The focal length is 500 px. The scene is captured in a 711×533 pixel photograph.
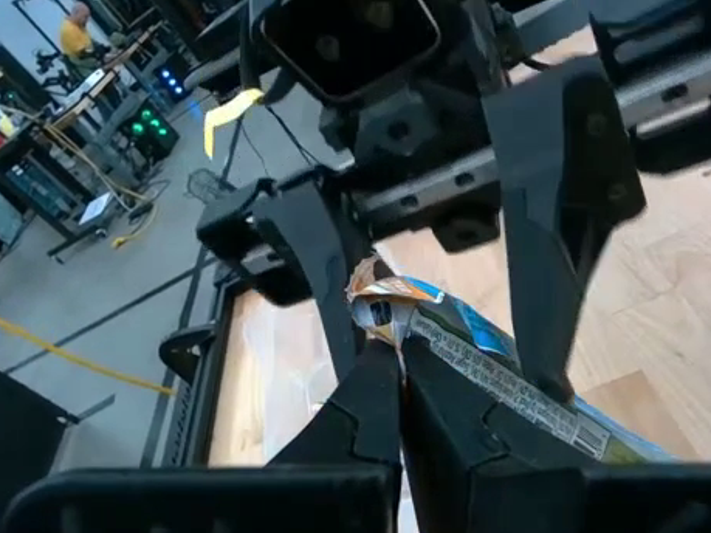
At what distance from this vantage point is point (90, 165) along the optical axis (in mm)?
4141

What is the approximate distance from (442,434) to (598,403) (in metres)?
0.278

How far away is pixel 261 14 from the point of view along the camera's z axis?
0.144 m

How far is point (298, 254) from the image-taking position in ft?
0.533

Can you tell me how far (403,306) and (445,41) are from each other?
90 millimetres

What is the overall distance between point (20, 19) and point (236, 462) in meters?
5.508

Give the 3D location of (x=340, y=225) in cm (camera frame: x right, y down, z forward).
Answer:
(-0.5, -1.3, 16.5)

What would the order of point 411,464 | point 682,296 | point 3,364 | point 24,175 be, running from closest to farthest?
point 411,464 < point 682,296 < point 3,364 < point 24,175

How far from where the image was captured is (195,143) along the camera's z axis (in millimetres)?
4473

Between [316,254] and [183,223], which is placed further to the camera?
[183,223]

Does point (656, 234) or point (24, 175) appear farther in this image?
point (24, 175)

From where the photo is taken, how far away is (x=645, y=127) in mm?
159

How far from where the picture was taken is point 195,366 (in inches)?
21.97

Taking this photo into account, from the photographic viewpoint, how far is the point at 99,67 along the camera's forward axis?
4.607 meters

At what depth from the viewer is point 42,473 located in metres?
2.022

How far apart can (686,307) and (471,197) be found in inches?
8.93

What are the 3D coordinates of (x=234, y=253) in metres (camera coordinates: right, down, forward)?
(-0.048, -0.005, 0.199)

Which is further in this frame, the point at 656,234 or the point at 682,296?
the point at 656,234

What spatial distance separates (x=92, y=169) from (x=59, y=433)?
273.3 cm

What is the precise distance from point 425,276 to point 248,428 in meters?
0.210

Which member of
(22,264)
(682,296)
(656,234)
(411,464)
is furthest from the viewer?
(22,264)

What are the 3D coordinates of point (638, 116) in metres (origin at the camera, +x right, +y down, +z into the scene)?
(0.082, -0.043, 0.145)

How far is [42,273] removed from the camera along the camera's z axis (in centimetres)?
414.6
